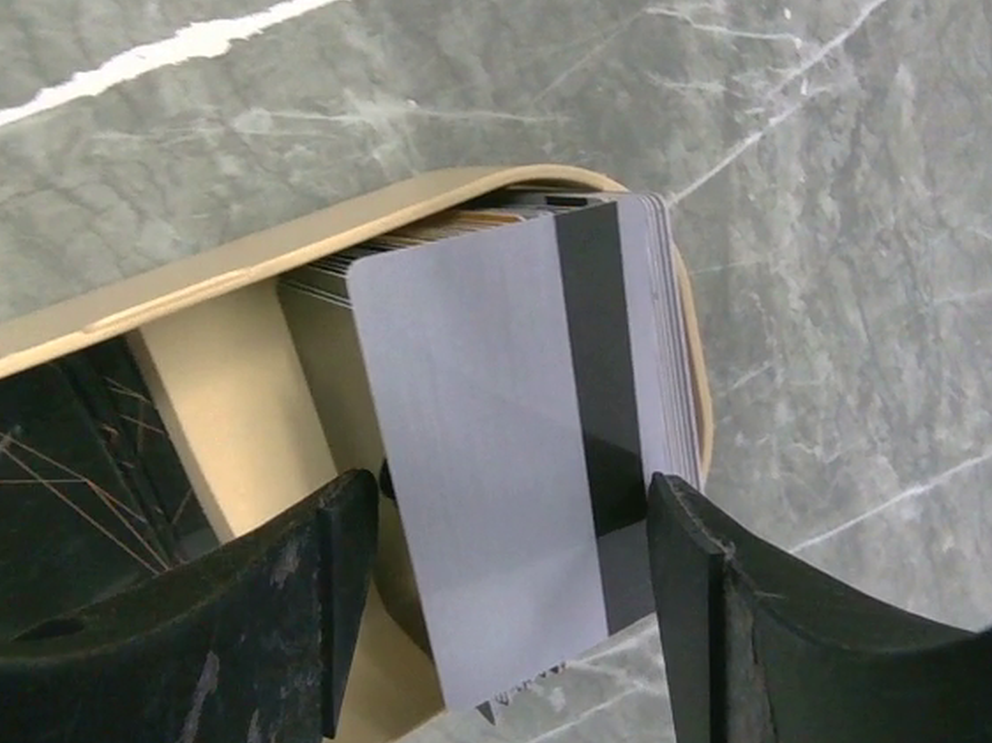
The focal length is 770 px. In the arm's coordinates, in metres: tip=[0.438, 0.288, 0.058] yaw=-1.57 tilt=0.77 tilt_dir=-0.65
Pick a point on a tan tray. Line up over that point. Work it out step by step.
Tan tray: at (221, 412)
Spot straight below the gripper: (510, 487)
Error right in the picture ≈ -0.046 m
Error up in the picture ≈ 0.011 m
Picture right, in the arm's axes = (cos(yaw), sin(yaw)) = (cos(-1.57), sin(-1.57)) = (0.001, -1.000)
Picture up, in the arm's axes = (-sin(yaw), cos(yaw)) = (1.000, 0.001)
Move = error right × picture right + error up × picture up = -0.046 × (0.001, -1.000) + 0.011 × (1.000, 0.001) = (0.011, 0.046) m
Target = tip + move = (0.438, 0.288) + (0.011, 0.046) = (0.449, 0.334) m
Length of the move = √(0.011² + 0.046²) = 0.047 m
Already lined up (within 0.02 m)? 0.047 ≥ 0.02, so no
